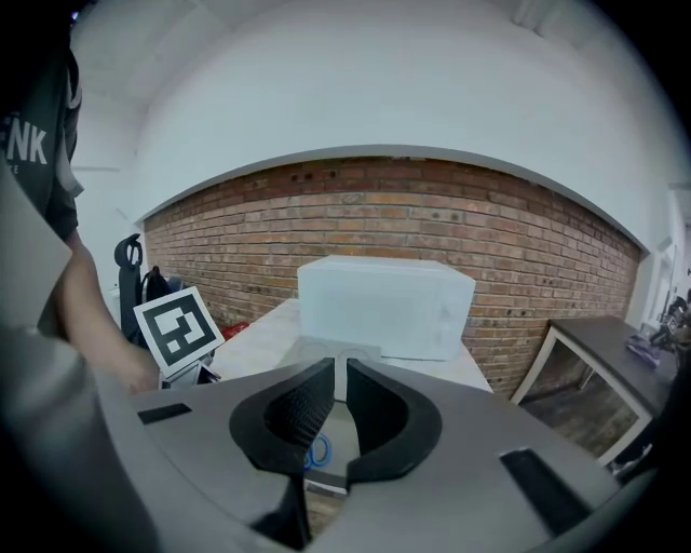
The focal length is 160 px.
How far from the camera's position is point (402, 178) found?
618 mm

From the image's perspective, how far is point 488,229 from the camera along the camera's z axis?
1.886 ft

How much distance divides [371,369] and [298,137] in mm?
783

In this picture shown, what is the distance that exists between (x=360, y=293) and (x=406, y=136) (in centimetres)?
56.8

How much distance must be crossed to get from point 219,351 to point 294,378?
537 mm

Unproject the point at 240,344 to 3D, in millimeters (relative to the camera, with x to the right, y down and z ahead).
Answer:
(-348, 230, 472)

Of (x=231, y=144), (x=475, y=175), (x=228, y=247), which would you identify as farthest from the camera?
(x=228, y=247)

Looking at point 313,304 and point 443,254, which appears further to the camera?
point 443,254

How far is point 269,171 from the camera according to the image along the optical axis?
0.733 m

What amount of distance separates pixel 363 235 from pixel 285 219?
15.73 inches

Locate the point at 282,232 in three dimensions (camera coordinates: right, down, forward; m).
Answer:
(-0.317, -0.219, 0.795)

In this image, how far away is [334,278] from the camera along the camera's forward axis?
407mm

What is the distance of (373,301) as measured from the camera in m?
0.401

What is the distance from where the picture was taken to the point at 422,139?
0.446 meters

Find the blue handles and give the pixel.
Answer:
(317, 453)

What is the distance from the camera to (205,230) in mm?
921

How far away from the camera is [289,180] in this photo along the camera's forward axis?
725mm

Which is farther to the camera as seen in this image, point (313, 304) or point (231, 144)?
point (231, 144)
